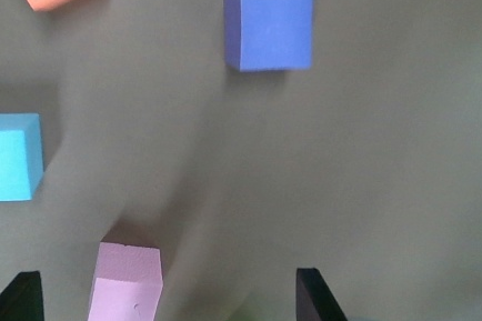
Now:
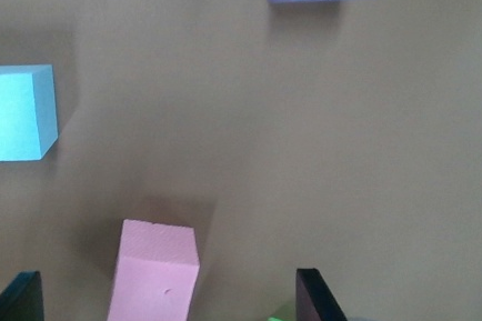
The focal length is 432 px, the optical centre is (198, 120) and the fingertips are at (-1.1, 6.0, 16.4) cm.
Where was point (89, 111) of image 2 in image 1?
[70, 152]
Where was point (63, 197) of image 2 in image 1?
[48, 224]
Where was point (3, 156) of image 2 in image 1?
out of view
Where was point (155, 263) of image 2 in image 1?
[126, 282]
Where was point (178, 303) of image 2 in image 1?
[145, 315]
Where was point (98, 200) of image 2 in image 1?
[78, 226]
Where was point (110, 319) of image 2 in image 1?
out of view
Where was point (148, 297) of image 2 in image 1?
[120, 310]
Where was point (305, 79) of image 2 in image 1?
[256, 126]
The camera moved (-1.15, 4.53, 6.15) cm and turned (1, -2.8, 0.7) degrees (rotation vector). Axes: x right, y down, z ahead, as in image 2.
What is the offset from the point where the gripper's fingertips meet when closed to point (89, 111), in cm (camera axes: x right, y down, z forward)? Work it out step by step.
Match in image 1: (70, 152)
Lens distortion: small
Without the rotation = (70, 152) rotated by (-1, 2.8, -0.7) degrees = (93, 161)
Disparity in y = 161 - 111 = 50 px
Pixels from centre = 161 - 120 = 41 px
Depth = (focal length · move down - pixels from centre · move ahead) / disparity = (432 · 4.53 - 41 · 6.15) / 50 = (1956.96 - 252.15) / 50 = 1704.81 / 50 = 34.1 cm
Right of the camera = (x - centre x) · depth / focal length = (89 - 198) · 34.1 / 432 = -8.6 cm
Down from the camera = (y - centre y) · depth / focal length = (111 - 120) · 34.1 / 432 = -0.7 cm
Offset = (right, down, depth) - fingertips = (-8.6, -0.7, 34.1) - (-1.1, 6.0, 16.4) = (-7.5, -6.7, 17.7) cm
Is that point where the fingertips would close? no
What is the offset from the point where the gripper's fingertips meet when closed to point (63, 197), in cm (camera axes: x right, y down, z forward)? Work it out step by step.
Match in image 1: (48, 224)
Lens distortion: small
Without the rotation = (48, 224) rotated by (-1, 2.8, -0.7) degrees = (72, 232)
Disparity in y = 232 - 197 = 35 px
Pixels from centre = 232 - 120 = 112 px
Depth = (focal length · move down - pixels from centre · move ahead) / disparity = (432 · 4.53 - 112 · 6.15) / 35 = (1956.96 - 688.8) / 35 = 1268.16 / 35 = 36.2 cm
Right of the camera = (x - centre x) · depth / focal length = (63 - 198) · 36.2 / 432 = -11.3 cm
Down from the camera = (y - centre y) · depth / focal length = (197 - 120) · 36.2 / 432 = 6.5 cm
Offset = (right, down, depth) - fingertips = (-11.3, 6.5, 36.2) - (-1.1, 6.0, 16.4) = (-10.2, 0.5, 19.8) cm
Is that point where the fingertips would close? no
